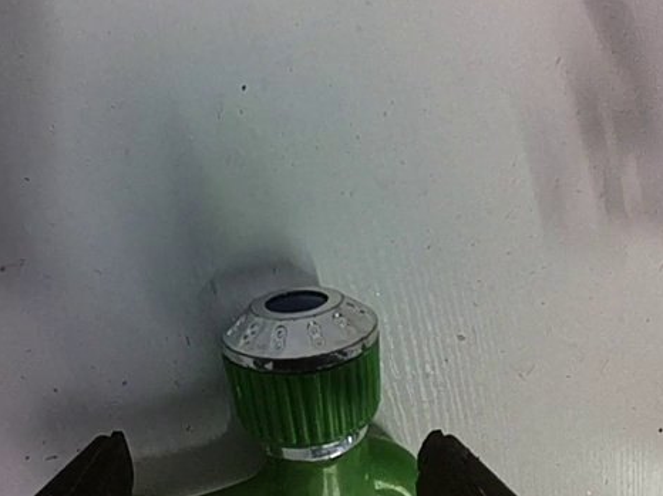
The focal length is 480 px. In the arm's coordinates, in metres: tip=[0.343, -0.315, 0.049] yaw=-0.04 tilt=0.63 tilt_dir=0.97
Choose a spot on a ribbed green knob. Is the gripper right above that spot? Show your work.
Ribbed green knob: at (300, 354)
Where the gripper would land: (257, 432)
Offset right in the picture ≈ 0.007 m
Offset up in the picture ≈ 0.020 m
Picture right, in the arm's axes = (cos(yaw), sin(yaw)) = (cos(-0.04), sin(-0.04)) = (0.999, -0.040)
Picture up, in the arm's axes = (-sin(yaw), cos(yaw)) = (0.040, 0.999)
Move = offset right × picture right + offset up × picture up = 0.007 × (0.999, -0.040) + 0.020 × (0.040, 0.999) = (0.008, 0.020) m
Goal = tip + move = (0.343, -0.315) + (0.008, 0.020) = (0.351, -0.295) m
Length of the move = √(0.008² + 0.020²) = 0.022 m
Lined up (within 0.02 m)? 0.022 ≥ 0.02, so no
